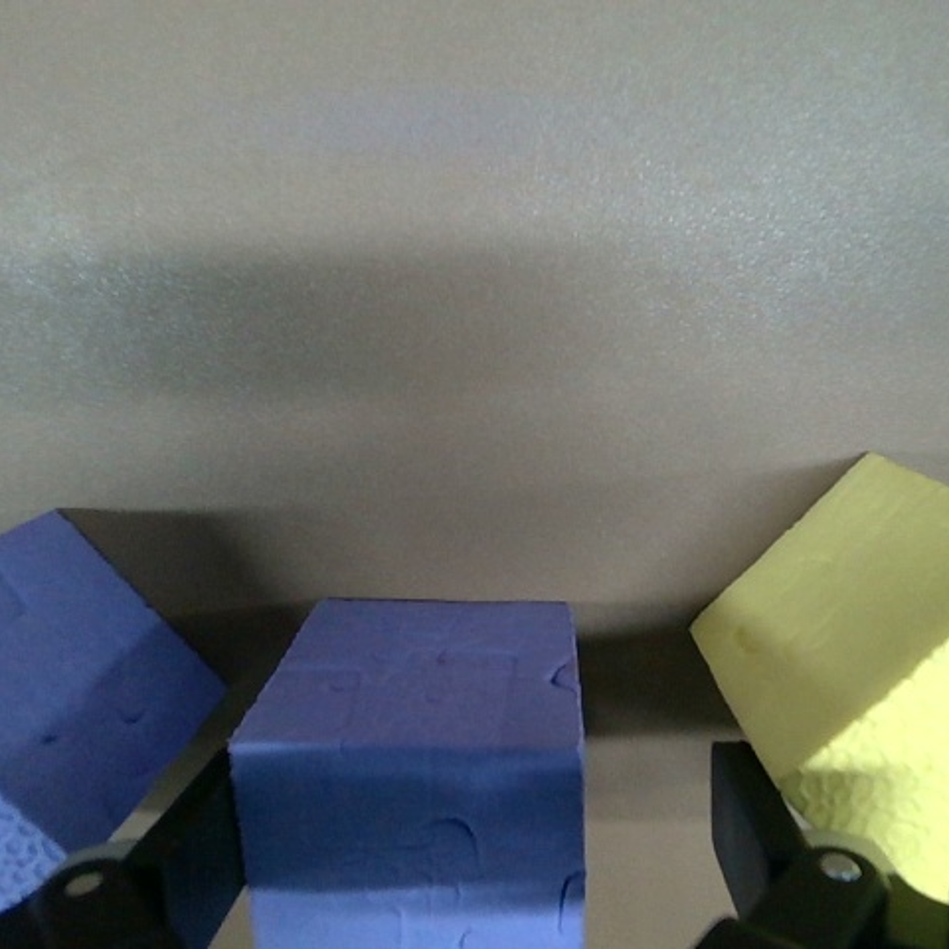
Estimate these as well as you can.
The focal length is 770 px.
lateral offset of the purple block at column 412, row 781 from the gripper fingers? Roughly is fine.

About 1 centimetre left, I think.

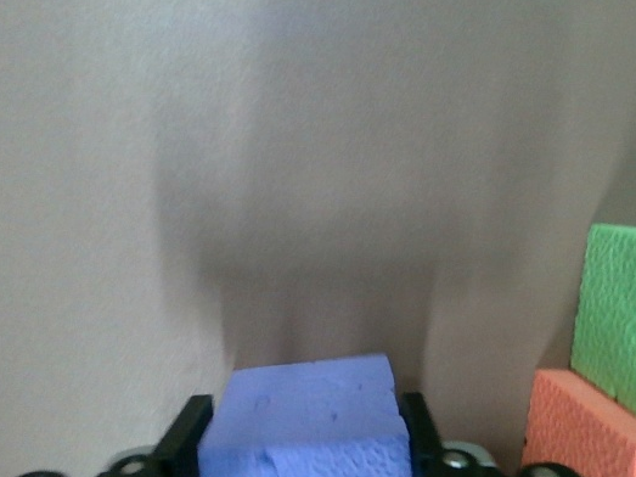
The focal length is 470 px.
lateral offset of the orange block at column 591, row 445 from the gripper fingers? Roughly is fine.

About 10 centimetres right, I think.

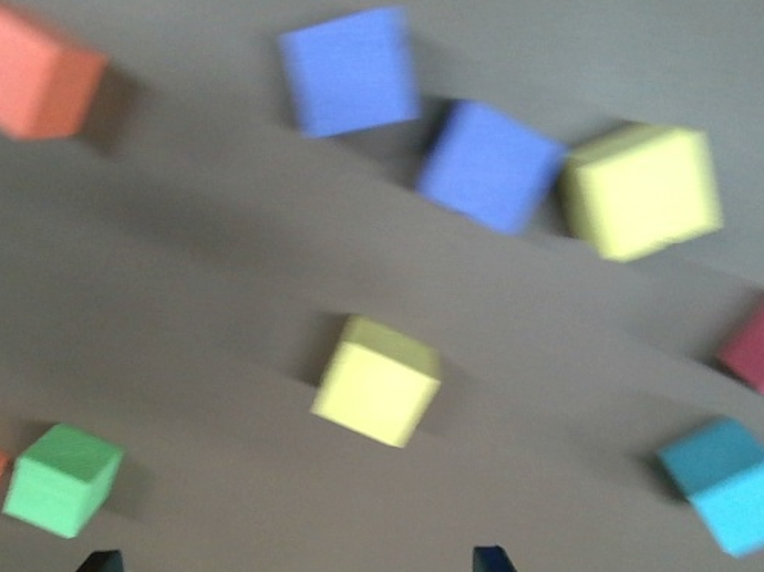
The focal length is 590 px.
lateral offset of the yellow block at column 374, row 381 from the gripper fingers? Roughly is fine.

About 4 centimetres right, I think.

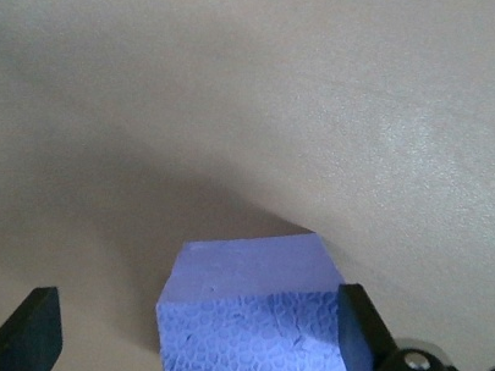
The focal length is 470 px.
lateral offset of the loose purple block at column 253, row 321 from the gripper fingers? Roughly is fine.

About 2 centimetres right, I think.

